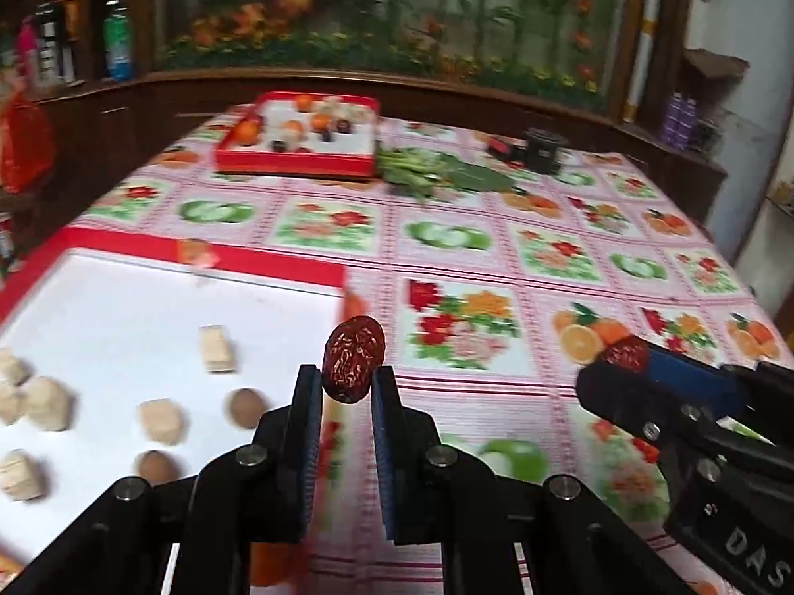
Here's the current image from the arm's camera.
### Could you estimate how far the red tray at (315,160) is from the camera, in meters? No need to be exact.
0.41 meters.

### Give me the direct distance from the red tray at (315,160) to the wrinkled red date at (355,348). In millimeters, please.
318 millimeters.

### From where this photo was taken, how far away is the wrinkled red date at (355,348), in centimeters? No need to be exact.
12 centimeters.

